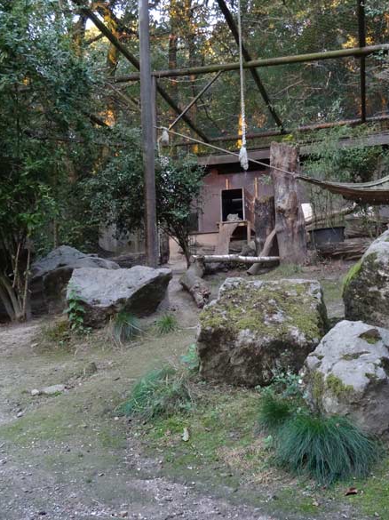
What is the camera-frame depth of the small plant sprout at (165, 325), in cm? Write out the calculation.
Opposite edges: (155, 324), (177, 324)
True size across the line of sight ≈ 22.6 cm
Size in the image = 177 - 155 = 22 px
Focal length ≈ 510 px
Depth = focal length * true size / size in the image = 510 * 22.6 / 22 = 523.9 cm
